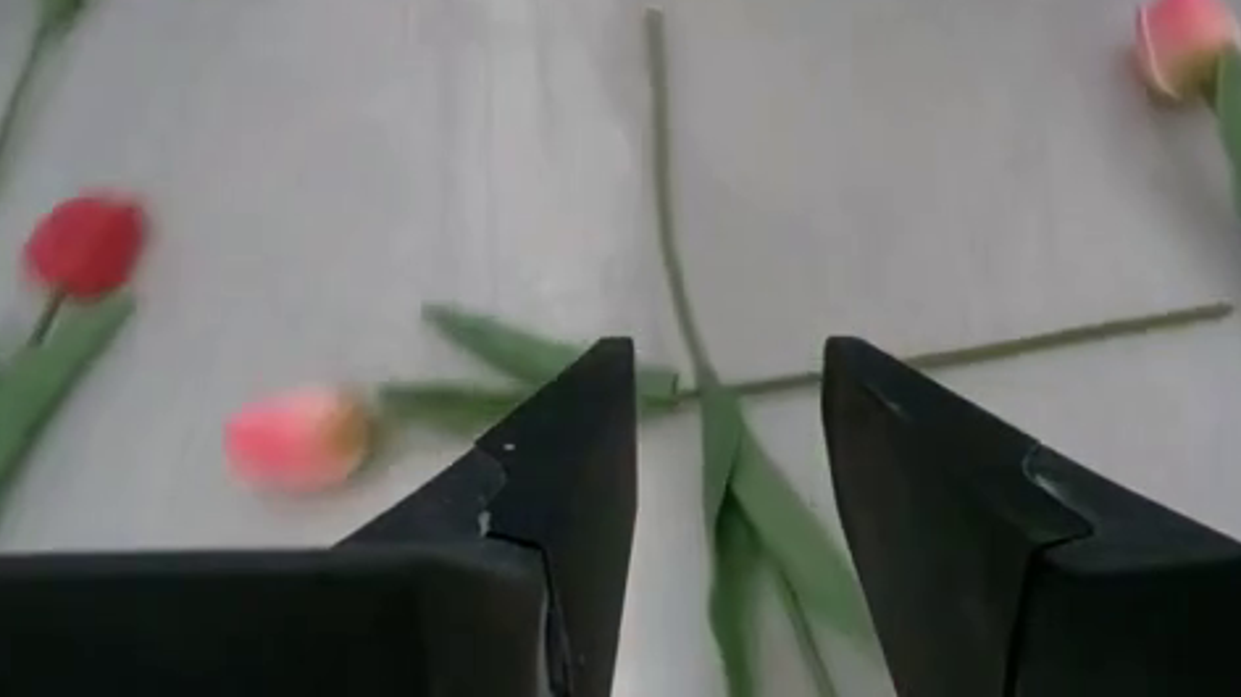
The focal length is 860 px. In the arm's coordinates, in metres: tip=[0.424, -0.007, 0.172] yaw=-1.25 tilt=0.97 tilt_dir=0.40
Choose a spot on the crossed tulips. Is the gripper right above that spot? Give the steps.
Crossed tulips: at (682, 314)
Where the gripper would land: (754, 627)
Gap right in the picture ≈ -0.017 m
Gap up in the picture ≈ 0.103 m
Picture right, in the arm's axes = (cos(yaw), sin(yaw)) = (cos(-1.25), sin(-1.25)) = (0.315, -0.949)
Picture up, in the arm's axes = (-sin(yaw), cos(yaw)) = (0.949, 0.315)
Move = gap right * picture right + gap up * picture up = -0.017 * (0.315, -0.949) + 0.103 * (0.949, 0.315) = (0.092, 0.049) m
New position = tip + move = (0.424, -0.007) + (0.092, 0.049) = (0.516, 0.042) m
Distance to move = sqrt(0.092^2 + 0.049^2) = 0.104 m
Lined up (within 0.02 m)? 0.104 >= 0.02, so no
